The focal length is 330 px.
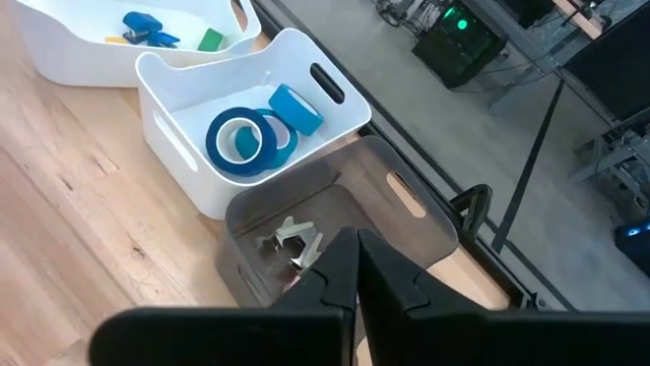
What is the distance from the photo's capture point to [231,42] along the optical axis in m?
0.39

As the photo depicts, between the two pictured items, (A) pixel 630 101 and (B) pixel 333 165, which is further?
(A) pixel 630 101

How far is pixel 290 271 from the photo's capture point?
0.31 metres

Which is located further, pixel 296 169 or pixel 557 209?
pixel 557 209

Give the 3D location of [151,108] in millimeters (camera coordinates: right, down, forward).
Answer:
(-133, -59, 253)

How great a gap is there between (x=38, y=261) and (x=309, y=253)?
0.650 ft

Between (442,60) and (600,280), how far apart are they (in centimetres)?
193.7

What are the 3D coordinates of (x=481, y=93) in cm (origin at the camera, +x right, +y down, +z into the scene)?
(137.1, -80.8, 289.8)

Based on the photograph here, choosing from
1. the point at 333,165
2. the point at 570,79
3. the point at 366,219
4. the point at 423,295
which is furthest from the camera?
the point at 570,79

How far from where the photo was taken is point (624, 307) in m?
2.21

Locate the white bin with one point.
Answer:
[179,112]

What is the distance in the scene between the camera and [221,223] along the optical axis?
0.30 metres

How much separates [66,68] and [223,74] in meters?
0.13

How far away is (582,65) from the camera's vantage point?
11.542 feet

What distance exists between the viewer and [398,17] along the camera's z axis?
3.03m

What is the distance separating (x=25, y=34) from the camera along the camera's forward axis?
10.00 inches

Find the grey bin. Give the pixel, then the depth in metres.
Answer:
[407, 220], 0.355 metres

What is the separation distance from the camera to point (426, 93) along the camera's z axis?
2.46m
